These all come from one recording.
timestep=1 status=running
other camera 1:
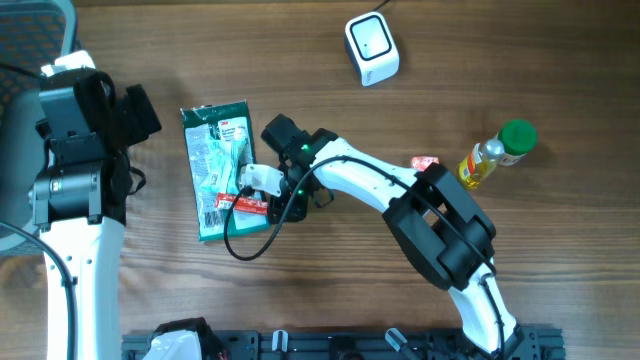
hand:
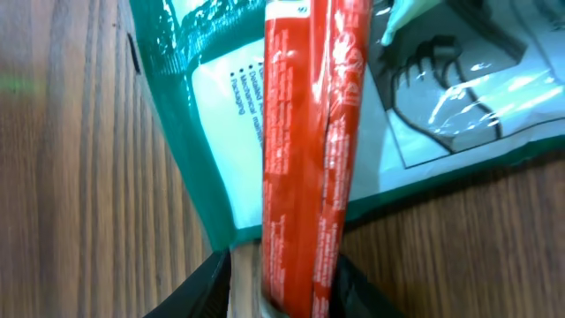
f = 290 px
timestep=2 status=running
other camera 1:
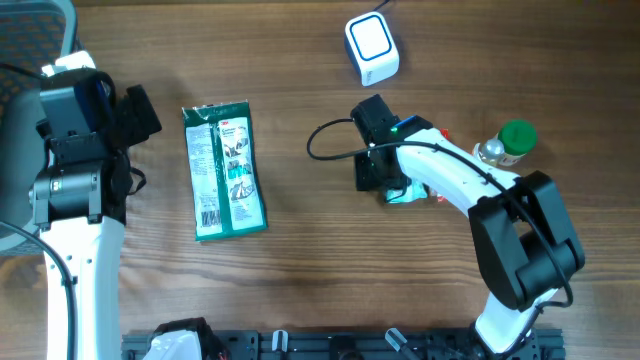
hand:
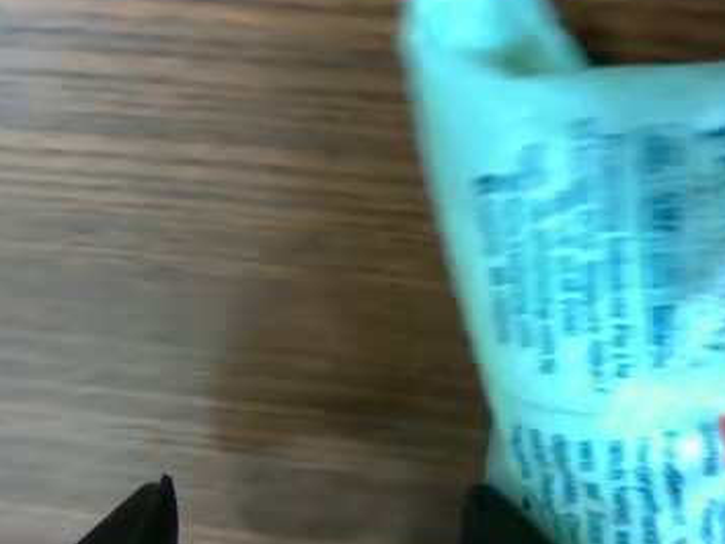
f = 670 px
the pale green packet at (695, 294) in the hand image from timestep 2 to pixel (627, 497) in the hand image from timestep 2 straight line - 2.5cm
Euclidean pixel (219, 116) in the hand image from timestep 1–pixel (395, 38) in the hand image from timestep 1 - 6.1cm
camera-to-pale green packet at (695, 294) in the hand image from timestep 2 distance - 8.0cm
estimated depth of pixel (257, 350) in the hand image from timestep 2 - 10.0cm
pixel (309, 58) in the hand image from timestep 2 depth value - 8.6cm
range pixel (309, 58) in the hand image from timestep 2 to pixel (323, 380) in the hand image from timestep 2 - 4.7cm
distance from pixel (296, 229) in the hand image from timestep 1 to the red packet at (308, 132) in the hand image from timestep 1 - 2.6cm
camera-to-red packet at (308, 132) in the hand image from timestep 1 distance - 7.4cm
